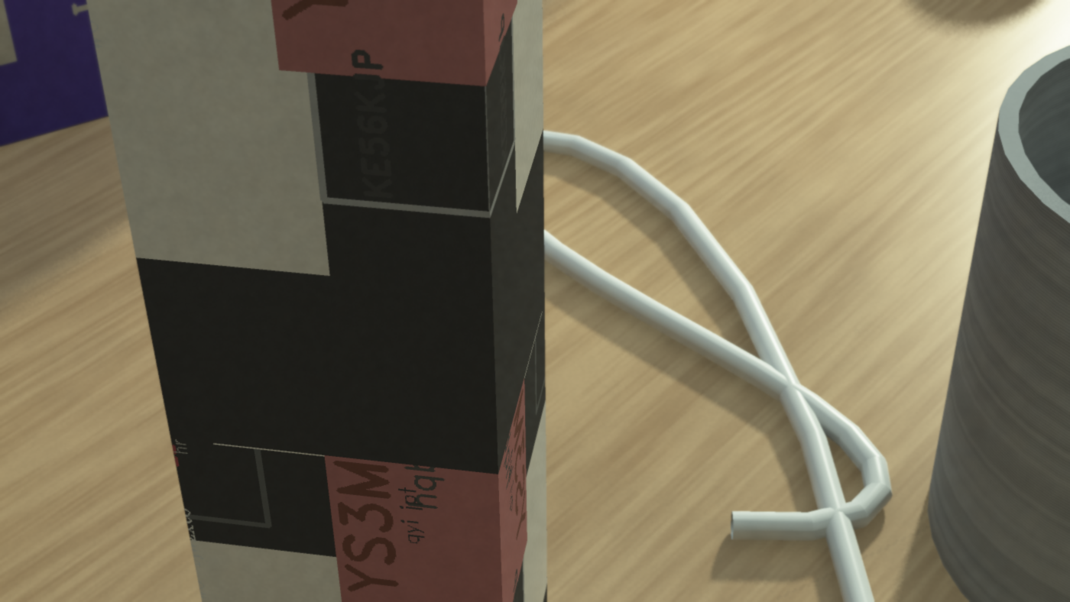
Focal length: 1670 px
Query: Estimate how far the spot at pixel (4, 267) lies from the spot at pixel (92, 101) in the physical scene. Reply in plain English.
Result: It's about 62 millimeters.
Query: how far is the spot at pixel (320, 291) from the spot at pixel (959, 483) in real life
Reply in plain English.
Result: Estimated: 131 millimeters.
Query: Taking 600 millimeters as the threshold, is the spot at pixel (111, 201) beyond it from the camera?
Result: No.
